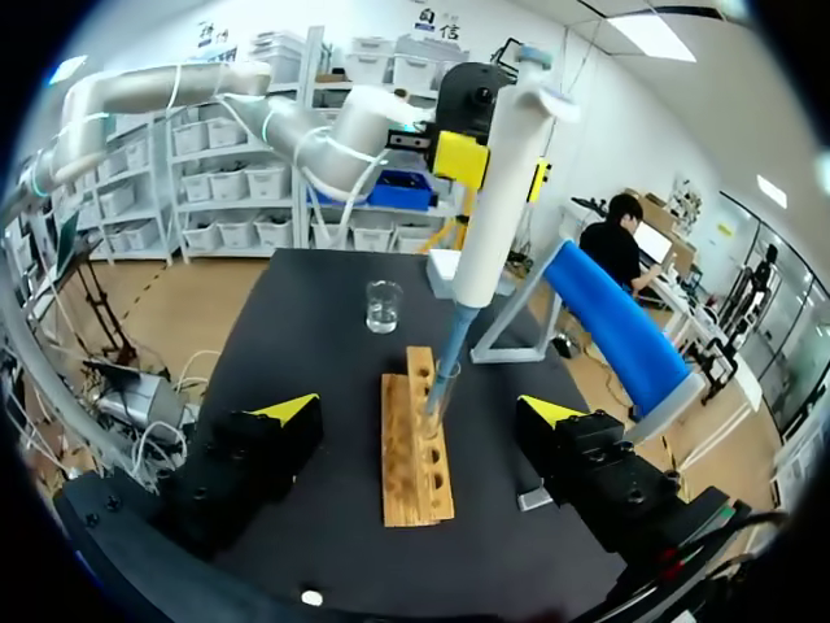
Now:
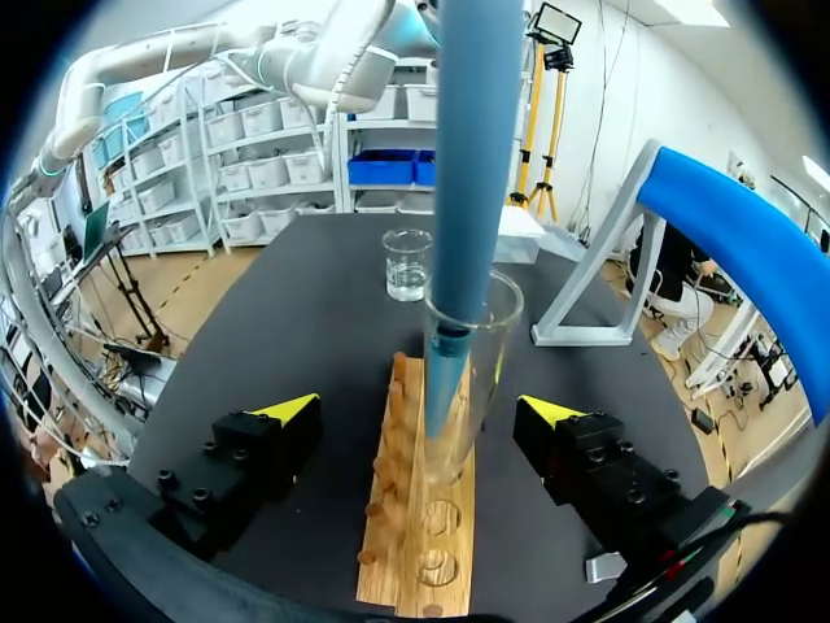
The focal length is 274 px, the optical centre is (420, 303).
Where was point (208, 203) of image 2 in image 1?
[168, 211]
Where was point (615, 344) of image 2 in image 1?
[531, 360]
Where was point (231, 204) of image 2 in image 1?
[190, 214]
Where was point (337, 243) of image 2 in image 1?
[320, 281]
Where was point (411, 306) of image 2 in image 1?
[386, 338]
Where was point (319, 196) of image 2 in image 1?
[277, 211]
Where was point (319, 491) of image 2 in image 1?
[348, 463]
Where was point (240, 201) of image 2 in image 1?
[200, 212]
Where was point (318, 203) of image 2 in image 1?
[275, 217]
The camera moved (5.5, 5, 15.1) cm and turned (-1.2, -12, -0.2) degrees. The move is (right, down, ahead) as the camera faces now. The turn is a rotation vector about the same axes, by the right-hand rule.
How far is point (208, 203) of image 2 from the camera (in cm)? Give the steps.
In image 1: (168, 211)
Lens distortion: too large to triangulate
Depth ≈ 193.5 cm
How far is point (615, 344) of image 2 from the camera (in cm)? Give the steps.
In image 1: (531, 360)
Lens distortion: too large to triangulate
Depth ≈ 31.4 cm
